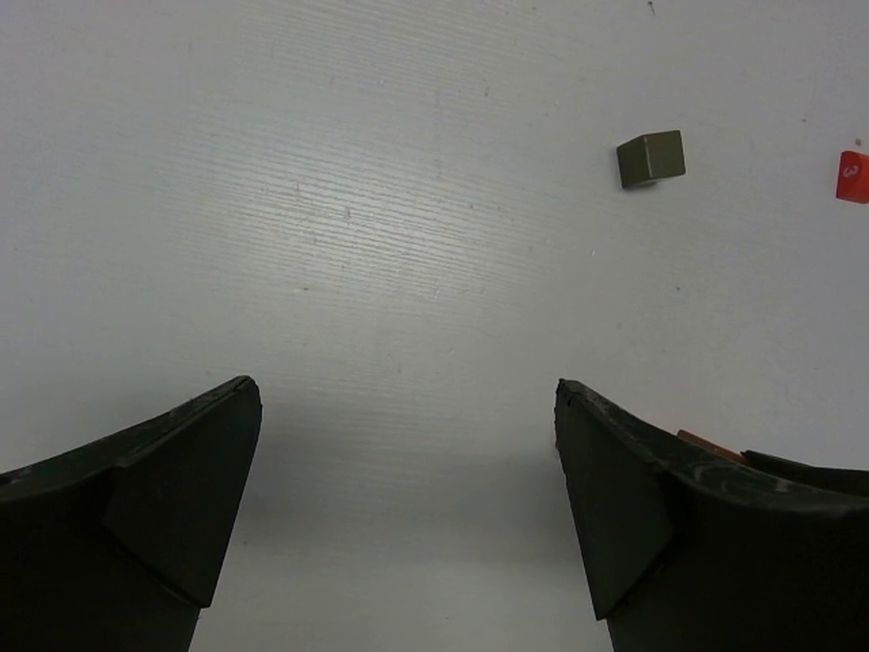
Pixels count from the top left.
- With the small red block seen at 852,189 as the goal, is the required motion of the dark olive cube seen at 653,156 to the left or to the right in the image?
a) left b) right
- b
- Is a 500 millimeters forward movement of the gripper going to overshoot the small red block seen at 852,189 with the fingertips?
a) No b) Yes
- b
